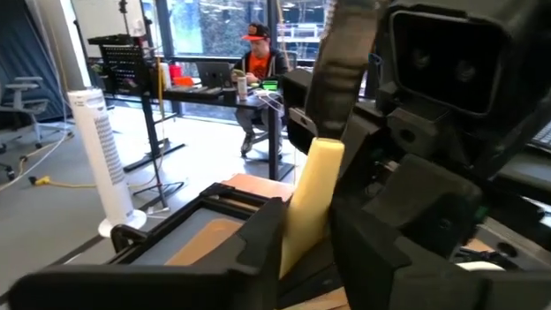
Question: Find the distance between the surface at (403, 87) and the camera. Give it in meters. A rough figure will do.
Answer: ~0.12 m

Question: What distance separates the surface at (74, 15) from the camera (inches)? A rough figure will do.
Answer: ~147 in

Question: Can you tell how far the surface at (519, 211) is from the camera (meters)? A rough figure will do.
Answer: ~0.10 m

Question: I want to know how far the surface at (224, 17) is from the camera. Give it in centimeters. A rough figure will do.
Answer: ~339 cm

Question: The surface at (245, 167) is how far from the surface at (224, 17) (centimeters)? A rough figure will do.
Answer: ~191 cm

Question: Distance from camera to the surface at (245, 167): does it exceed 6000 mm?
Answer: No

